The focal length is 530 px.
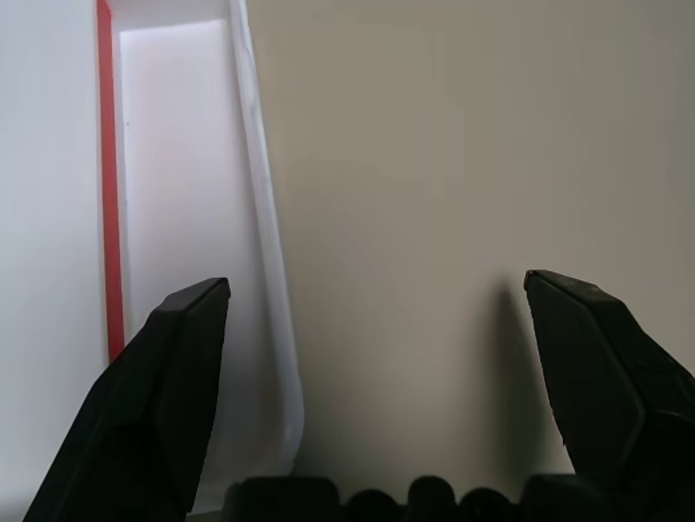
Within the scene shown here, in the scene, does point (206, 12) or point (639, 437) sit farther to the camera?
point (206, 12)

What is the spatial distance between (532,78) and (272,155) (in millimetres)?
78

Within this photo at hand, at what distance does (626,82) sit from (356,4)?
0.083 m

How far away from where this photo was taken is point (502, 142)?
0.146 m

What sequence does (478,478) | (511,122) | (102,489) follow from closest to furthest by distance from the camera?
(102,489)
(478,478)
(511,122)

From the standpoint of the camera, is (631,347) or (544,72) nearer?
(631,347)

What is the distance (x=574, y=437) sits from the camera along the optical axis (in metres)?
0.097

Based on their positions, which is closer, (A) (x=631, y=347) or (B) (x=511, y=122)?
(A) (x=631, y=347)

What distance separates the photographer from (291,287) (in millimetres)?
132

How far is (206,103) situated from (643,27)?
0.135m

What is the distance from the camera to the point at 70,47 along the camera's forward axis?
5.90 inches

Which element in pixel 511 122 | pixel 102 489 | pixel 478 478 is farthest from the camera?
pixel 511 122

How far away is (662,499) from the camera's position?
0.241ft

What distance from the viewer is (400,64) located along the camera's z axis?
153 mm

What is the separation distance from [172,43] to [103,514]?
0.445 ft

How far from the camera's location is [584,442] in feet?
0.303

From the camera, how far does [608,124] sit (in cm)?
14.9

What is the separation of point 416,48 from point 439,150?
0.034 m

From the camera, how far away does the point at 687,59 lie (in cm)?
16.0

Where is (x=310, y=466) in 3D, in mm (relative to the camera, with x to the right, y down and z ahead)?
(-9, 47, 119)

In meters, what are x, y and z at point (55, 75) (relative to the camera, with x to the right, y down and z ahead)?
(-0.082, -0.052, 0.147)

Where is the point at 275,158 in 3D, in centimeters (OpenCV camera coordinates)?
(-1.9, -2.8, 14.3)
